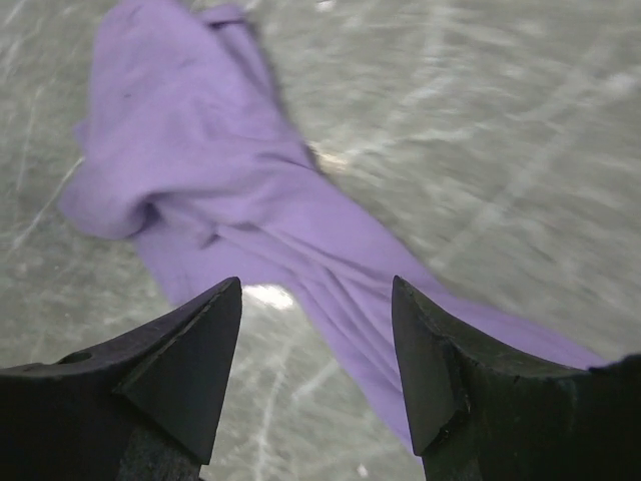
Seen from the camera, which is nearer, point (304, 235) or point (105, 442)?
point (105, 442)

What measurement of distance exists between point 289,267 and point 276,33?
19.2 cm

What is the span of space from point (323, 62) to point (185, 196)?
0.502 feet

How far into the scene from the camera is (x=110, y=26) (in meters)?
0.310

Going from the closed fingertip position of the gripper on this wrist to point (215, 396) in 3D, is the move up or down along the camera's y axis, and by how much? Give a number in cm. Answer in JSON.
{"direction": "down", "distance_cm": 2.9}

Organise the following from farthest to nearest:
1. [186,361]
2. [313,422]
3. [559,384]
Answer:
1. [313,422]
2. [186,361]
3. [559,384]

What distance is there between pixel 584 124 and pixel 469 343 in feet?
0.935

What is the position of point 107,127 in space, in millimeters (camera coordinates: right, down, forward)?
(-169, -85, 299)

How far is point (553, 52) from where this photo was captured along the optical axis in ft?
0.967

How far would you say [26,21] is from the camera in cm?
35.3

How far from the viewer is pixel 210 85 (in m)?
0.296

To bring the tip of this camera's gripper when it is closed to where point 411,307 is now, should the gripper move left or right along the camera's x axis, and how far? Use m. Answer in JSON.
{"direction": "right", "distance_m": 0.029}

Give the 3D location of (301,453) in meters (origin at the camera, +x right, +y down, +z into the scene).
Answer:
(-0.023, 0.182, 0.331)

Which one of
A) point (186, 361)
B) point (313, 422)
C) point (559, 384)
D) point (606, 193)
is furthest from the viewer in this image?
point (313, 422)

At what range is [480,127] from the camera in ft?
0.996

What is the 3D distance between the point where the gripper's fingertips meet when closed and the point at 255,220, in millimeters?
157

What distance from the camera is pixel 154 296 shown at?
0.344m

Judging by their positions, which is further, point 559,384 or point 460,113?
point 460,113

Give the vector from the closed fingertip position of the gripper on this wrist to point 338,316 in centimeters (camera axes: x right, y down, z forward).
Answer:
(1.3, 4.5, 17.3)

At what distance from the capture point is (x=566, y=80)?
0.965 ft

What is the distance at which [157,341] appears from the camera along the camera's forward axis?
0.281 ft

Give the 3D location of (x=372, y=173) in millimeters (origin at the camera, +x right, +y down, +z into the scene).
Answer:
(35, -52, 316)

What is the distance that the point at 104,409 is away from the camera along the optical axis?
0.060 m

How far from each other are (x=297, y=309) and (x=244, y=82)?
183mm

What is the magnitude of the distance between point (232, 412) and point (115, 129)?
0.818 ft

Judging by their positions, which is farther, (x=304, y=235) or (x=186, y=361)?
(x=304, y=235)

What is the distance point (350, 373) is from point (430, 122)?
0.211 metres
